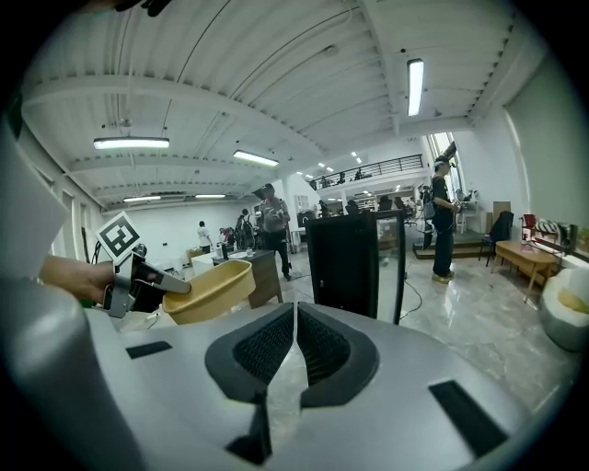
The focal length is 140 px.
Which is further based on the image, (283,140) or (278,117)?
(283,140)

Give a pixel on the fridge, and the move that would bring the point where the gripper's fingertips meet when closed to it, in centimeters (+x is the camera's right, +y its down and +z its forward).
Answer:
(354, 262), offset (36.3, 11.5, 68.5)

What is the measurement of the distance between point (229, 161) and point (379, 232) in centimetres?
380.9

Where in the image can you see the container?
(210, 290)

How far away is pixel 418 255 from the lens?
2284mm

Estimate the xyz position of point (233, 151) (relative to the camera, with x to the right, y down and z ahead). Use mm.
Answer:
(-1423, -1911, 2751)

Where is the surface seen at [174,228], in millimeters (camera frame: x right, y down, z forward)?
(-4492, -228, 4204)

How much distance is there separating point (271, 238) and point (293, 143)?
7.505 feet

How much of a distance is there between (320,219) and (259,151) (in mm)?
3119

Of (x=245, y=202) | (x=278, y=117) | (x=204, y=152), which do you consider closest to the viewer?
(x=278, y=117)

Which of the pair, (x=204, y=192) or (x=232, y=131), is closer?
(x=232, y=131)

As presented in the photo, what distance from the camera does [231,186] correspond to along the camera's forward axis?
479.3 cm

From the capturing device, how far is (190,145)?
6.753 ft

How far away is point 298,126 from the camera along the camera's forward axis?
232.8cm

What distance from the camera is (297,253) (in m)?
4.446

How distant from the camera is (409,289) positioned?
1.502 meters

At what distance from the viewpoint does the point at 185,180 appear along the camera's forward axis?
3483 mm

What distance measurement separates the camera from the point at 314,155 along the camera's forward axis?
3591mm

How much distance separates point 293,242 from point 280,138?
118.06 inches
